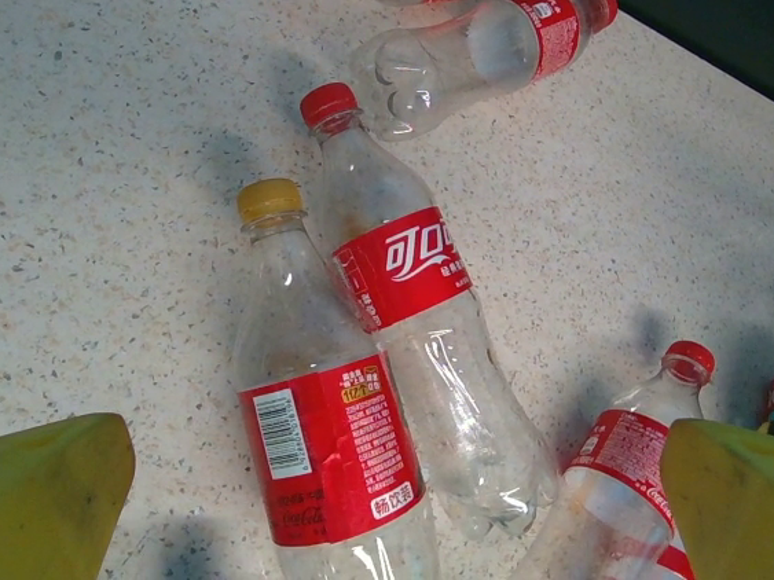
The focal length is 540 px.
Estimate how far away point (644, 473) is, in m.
0.291
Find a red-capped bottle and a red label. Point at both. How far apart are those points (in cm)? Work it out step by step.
Red-capped bottle: pixel (408, 285), depth ≈ 25.6 cm
Red label: pixel (326, 463), depth ≈ 20.9 cm
Gap across the image ≈ 7.5 cm
Depth gap = 25.6 − 20.9 = 4.7 cm
Distance = √(gap across the image² + depth gap²) = √(7.5² + 4.7²) = 8.9 cm
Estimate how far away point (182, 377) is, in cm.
25.4
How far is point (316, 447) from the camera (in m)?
0.209
